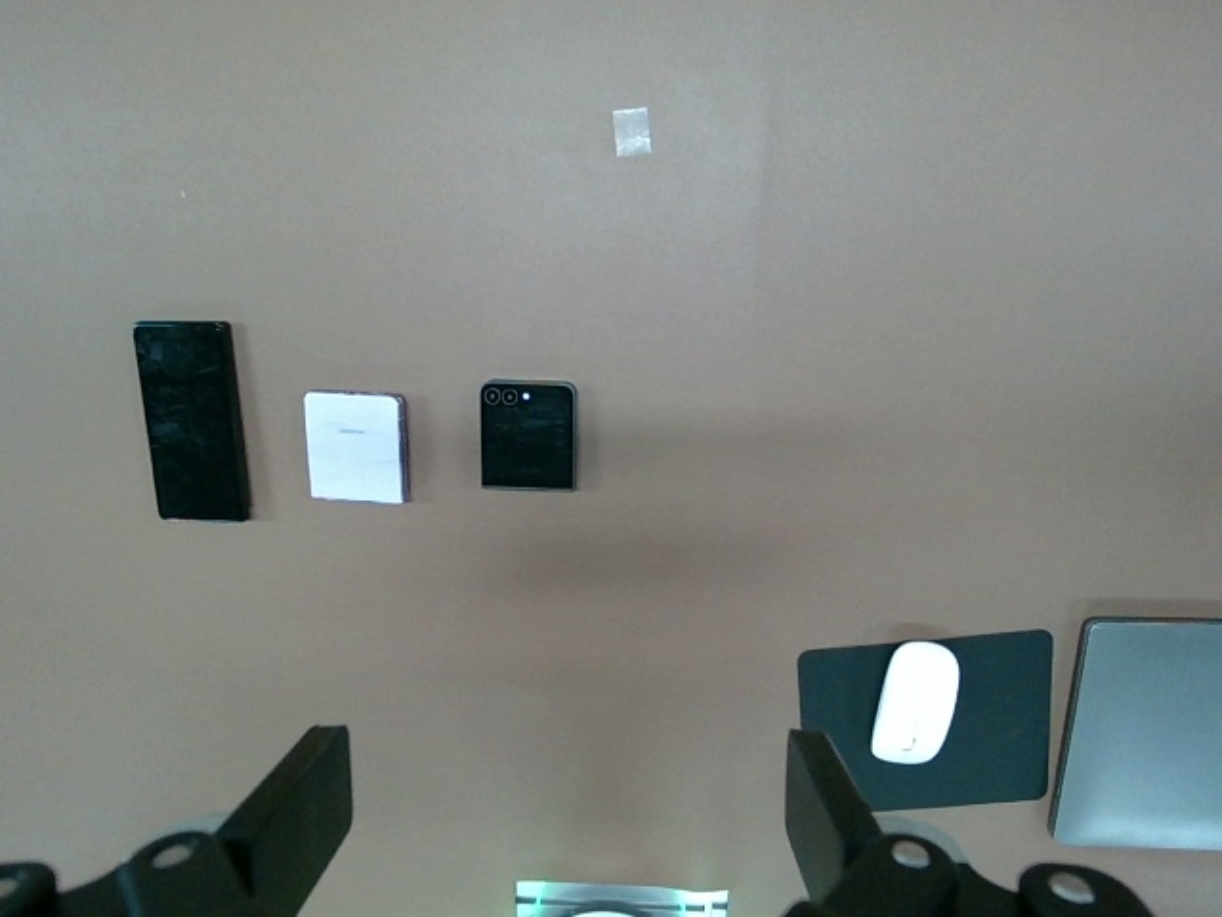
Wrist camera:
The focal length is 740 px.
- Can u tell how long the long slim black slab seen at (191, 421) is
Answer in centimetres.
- 15.6 centimetres
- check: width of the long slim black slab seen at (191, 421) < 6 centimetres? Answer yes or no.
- no
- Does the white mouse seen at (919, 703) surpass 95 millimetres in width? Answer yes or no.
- no
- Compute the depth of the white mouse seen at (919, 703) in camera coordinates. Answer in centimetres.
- 60.6 centimetres
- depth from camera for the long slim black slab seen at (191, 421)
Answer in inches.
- 22.5 inches
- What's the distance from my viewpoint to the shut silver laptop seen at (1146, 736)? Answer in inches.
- 24.0 inches
